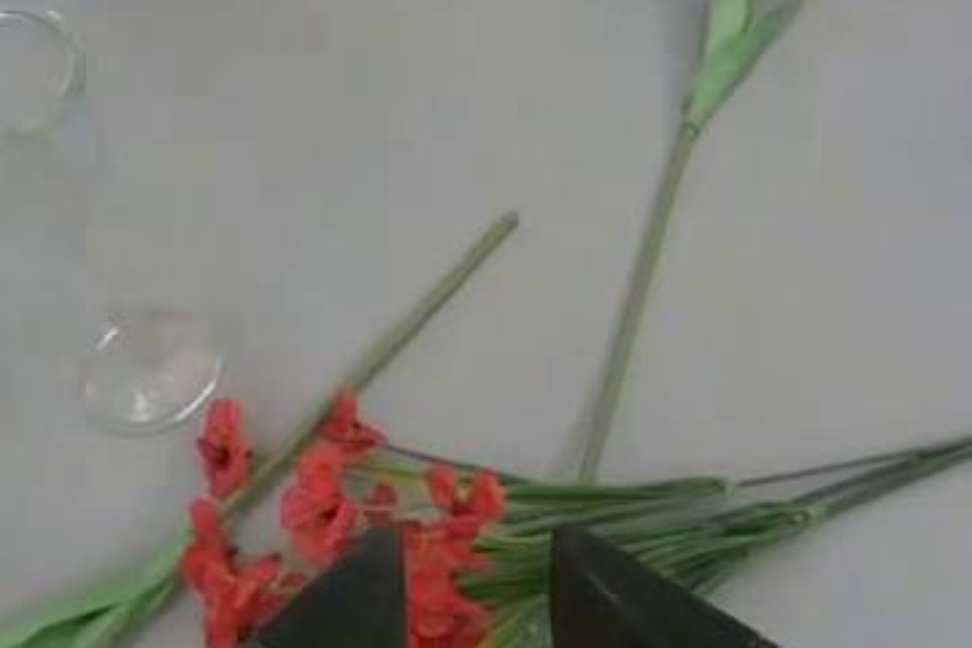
Input: Were the photo reflected across its horizontal midline, where would the leaf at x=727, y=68 end up, left or right? Answer in JSON.
Output: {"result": "right"}
Input: A puck slides from the leaf horizontally toward the left border of the image. Will it go over the image's central vertical line? Answer in JSON.
Output: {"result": "yes"}
